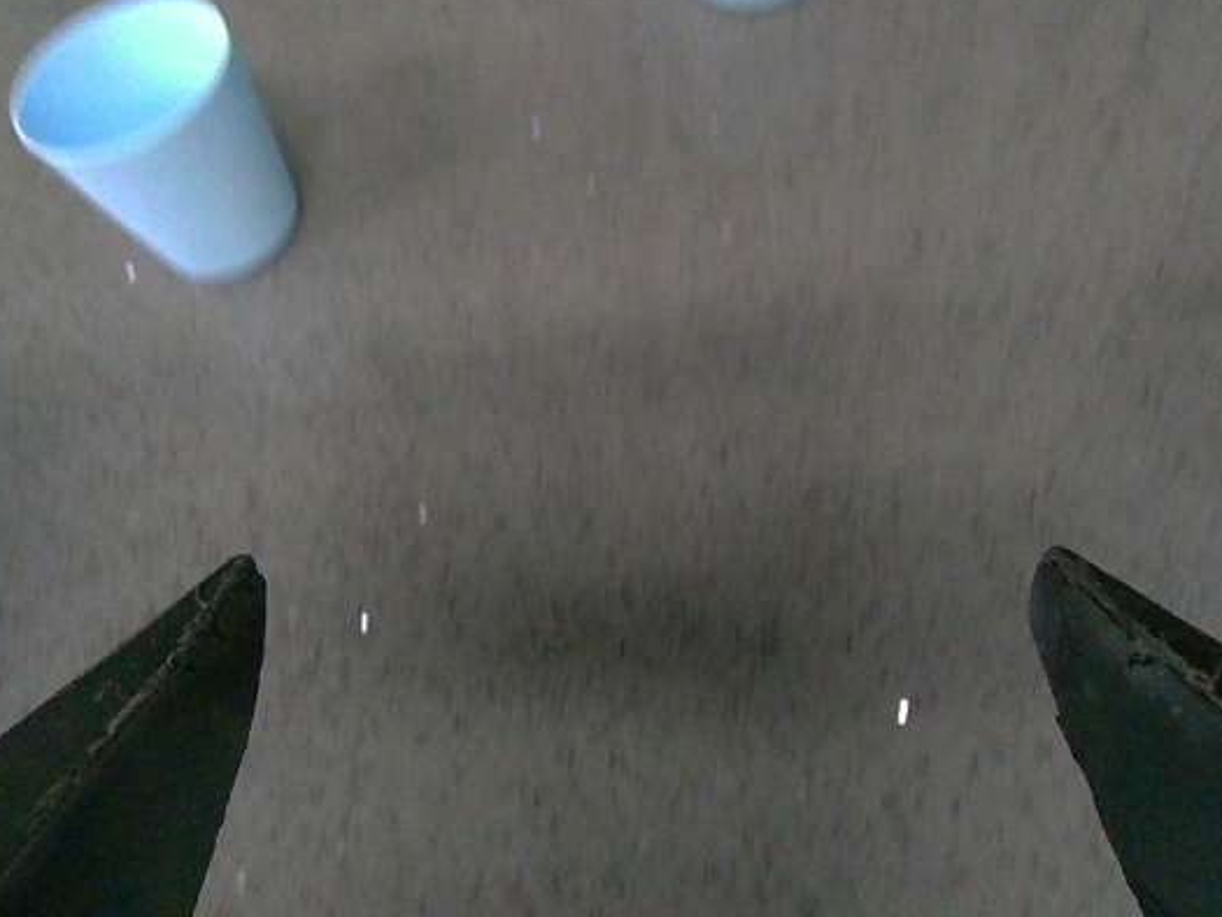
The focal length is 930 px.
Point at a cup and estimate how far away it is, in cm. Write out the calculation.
Position in the image: (136, 101)
Opposite edges: (89, 7), (213, 280)
Size in the image = √((213 - 89)² + (280 - 7)²) = 300 px
Actual size ≈ 10.6 cm
Depth = focal length × actual size / size in the image = 930 × 10.6 / 300 = 32.9 cm
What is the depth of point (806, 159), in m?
0.328
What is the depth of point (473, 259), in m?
0.332
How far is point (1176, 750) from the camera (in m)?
0.079
